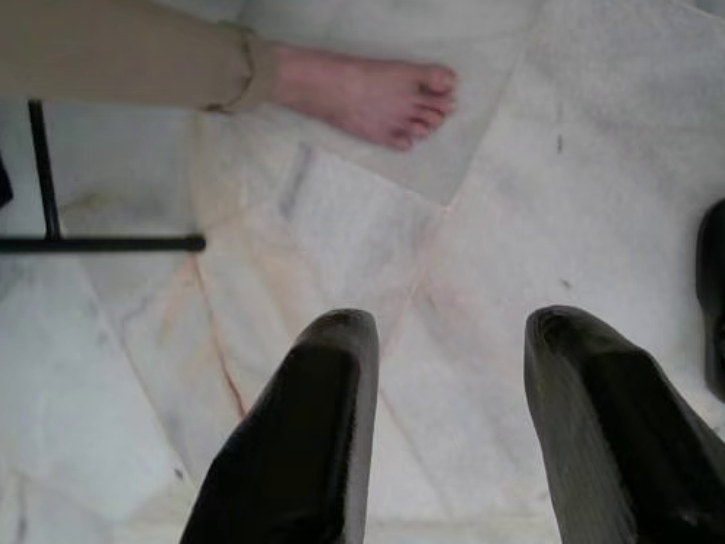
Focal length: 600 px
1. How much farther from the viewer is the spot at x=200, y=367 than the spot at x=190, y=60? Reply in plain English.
Something like 26.6 cm.
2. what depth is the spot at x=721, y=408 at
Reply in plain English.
Looks like 55.6 cm.
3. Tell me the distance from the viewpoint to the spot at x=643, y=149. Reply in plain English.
That's 57.5 cm.
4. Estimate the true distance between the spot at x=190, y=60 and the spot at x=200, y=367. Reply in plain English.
42.3 cm
